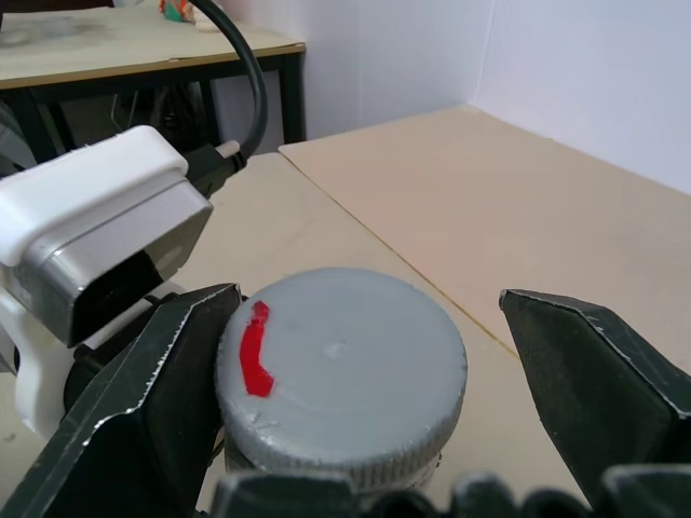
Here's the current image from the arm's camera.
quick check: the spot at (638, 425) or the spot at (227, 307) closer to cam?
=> the spot at (638, 425)
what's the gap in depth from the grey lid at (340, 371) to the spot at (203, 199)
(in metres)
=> approx. 0.032 m
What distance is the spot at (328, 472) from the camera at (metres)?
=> approx. 0.063 m
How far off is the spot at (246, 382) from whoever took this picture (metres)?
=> approx. 0.075 m
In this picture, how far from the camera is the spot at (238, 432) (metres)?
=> approx. 0.070 m
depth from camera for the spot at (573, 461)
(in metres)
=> approx. 0.074 m
